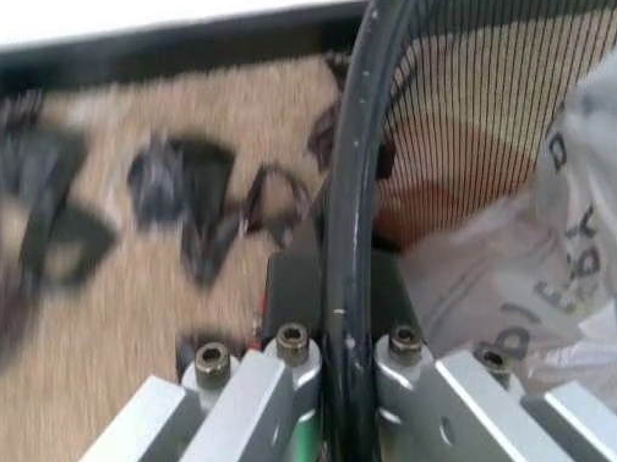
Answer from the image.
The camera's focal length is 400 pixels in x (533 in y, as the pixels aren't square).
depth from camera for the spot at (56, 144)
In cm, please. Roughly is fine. 30 cm
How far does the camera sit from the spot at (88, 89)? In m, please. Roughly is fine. 0.31 m
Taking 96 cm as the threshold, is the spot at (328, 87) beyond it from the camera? no
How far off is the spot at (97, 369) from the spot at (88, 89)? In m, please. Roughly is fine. 0.16 m
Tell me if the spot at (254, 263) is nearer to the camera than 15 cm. no
